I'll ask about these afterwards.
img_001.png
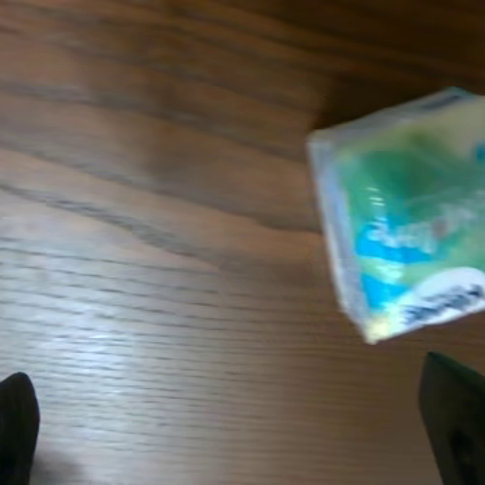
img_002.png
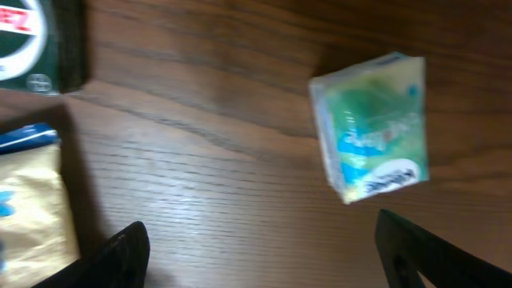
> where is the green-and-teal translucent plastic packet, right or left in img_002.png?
Right.
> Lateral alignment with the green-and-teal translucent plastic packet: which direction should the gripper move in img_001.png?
Right.
